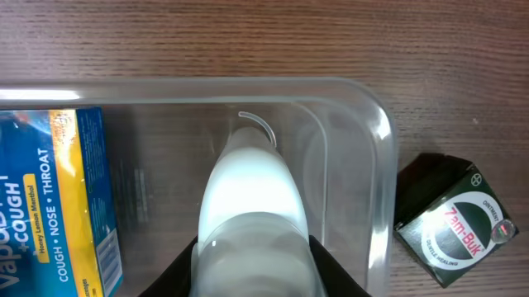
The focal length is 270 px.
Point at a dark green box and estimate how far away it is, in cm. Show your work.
Position in the image: (455, 226)
Endpoints: (409, 165), (479, 260)
Size in the image = √((479 − 409)² + (260 − 165)²) = 118 px
Real size ≈ 7.6 cm
Distance = focal length × real size / size in the image = 270 × 7.6 / 118 = 17.4 cm
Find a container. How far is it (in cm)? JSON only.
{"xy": [171, 116], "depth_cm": 16.3}
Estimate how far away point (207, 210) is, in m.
0.08
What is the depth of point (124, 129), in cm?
16.2
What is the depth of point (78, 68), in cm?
15.4
